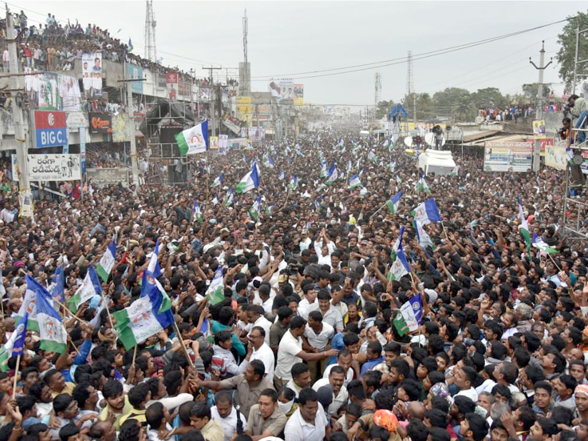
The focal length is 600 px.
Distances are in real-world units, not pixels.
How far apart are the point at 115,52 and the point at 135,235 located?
2345cm

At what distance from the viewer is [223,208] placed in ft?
49.1

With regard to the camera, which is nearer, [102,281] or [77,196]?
[102,281]

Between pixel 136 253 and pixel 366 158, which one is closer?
pixel 136 253

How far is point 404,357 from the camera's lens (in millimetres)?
5184

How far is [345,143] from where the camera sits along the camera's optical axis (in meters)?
52.8

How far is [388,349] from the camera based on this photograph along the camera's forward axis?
515 cm

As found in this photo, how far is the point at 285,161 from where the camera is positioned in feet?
115

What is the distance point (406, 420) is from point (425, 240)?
6.32 meters

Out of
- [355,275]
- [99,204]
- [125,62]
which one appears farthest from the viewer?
[125,62]

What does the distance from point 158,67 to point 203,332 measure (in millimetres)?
36841

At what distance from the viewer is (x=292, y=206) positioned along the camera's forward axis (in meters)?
15.6

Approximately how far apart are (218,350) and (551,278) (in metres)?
5.93

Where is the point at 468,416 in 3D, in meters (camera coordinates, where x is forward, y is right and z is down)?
(4.06, 1.18, 1.33)

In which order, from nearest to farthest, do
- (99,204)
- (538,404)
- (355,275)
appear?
(538,404) < (355,275) < (99,204)

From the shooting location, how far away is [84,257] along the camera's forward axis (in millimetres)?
9695

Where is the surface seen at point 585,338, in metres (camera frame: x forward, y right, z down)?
(5.98, 2.90, 1.18)

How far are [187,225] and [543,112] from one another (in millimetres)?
21557

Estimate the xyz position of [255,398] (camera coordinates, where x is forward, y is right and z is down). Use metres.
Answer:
(4.63, -0.30, 1.37)

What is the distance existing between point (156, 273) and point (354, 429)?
3797mm

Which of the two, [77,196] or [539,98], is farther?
[539,98]

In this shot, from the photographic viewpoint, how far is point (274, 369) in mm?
5430

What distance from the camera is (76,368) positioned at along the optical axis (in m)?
5.10
